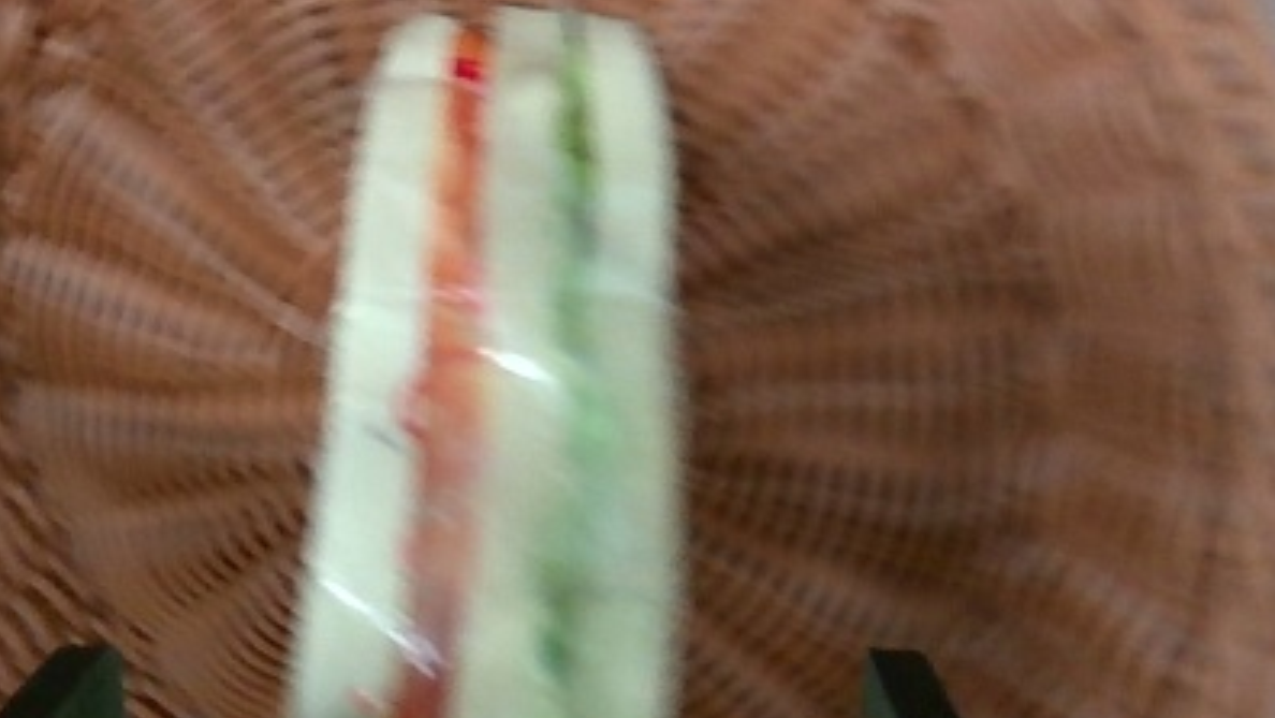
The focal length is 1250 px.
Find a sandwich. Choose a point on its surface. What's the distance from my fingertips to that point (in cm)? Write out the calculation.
Where the fingertips would meet: pixel (502, 668), depth ≈ 16.3 cm
Sandwich: pixel (494, 577), depth ≈ 16.2 cm
Forward = object depth - fingertip depth = 16.2 - 16.3 = -0.1 cm
Right of the fingertips ≈ -0.1 cm
Down from the fingertips ≈ -1.2 cm
Straight-line distance = √(forward² + right² + down²) = √((-0.1)² + (-0.1)² + (-1.2)²) = 1.2 cm
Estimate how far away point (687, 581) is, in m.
0.26
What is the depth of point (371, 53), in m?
0.25
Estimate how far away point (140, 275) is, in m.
0.27
